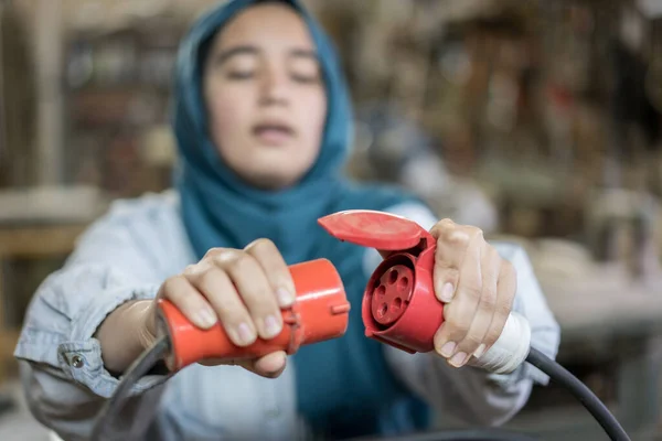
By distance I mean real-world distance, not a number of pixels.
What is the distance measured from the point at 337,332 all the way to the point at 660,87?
1084mm

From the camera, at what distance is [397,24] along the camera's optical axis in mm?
2279

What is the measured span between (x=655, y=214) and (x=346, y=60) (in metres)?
1.60

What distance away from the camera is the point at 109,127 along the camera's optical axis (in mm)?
2404

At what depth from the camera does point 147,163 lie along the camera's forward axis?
2.23 m

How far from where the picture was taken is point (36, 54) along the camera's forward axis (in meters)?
2.25

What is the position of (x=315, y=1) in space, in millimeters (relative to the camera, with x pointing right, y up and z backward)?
(-63, 866, -2676)

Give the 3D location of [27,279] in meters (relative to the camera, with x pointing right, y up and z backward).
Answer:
(-0.74, -0.14, -1.65)

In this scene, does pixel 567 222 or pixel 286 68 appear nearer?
pixel 286 68

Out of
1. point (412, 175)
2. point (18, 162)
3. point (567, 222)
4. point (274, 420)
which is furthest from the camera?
point (18, 162)

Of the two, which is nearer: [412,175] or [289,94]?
[289,94]

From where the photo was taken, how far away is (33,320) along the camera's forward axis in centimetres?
46

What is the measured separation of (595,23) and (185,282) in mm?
1185

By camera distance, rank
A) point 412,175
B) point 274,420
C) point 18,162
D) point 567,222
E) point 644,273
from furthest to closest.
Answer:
point 18,162 > point 412,175 > point 567,222 > point 644,273 > point 274,420

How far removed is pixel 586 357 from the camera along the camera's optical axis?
37.8 inches

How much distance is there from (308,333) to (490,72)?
1.56 metres

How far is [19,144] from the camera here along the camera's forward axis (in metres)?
2.18

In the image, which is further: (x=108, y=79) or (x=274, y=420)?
(x=108, y=79)

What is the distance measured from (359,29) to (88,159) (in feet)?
3.64

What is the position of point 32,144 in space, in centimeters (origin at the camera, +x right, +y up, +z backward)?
(-99, 25, -225)

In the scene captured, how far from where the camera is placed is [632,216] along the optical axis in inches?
49.2

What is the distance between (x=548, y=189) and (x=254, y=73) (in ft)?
3.45

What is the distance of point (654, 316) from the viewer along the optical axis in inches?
45.3
